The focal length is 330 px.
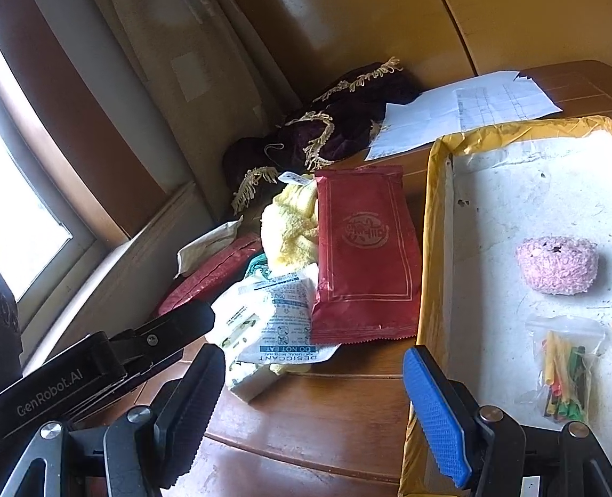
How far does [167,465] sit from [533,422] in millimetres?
158

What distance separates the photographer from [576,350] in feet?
0.385

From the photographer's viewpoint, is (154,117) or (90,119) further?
(154,117)

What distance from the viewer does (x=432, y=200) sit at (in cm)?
21.2

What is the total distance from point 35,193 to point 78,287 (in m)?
0.180

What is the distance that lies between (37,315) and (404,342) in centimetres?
50.6

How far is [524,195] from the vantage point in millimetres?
231

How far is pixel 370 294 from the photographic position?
8.60 inches

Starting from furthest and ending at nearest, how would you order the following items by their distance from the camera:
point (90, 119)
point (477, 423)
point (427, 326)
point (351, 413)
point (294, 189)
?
point (90, 119), point (294, 189), point (351, 413), point (427, 326), point (477, 423)

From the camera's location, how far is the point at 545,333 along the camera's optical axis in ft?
0.473

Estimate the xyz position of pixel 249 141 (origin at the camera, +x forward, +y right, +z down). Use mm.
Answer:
(559, -101, -191)

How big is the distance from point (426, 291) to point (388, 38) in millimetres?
619

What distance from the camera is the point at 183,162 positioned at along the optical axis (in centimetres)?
54.1

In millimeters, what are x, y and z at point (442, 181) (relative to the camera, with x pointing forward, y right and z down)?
(245, 110, -55)

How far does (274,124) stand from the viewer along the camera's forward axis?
67.4cm

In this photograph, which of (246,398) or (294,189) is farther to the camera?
(294,189)

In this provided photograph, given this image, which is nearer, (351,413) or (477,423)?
(477,423)

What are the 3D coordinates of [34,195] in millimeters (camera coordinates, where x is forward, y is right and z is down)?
(405, -456, -95)

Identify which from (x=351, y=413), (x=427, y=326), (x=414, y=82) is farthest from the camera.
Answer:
(x=414, y=82)

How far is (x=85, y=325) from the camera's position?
1.132 ft

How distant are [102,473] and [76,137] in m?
0.489

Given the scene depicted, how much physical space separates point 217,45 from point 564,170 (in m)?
0.602

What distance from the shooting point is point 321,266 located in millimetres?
237
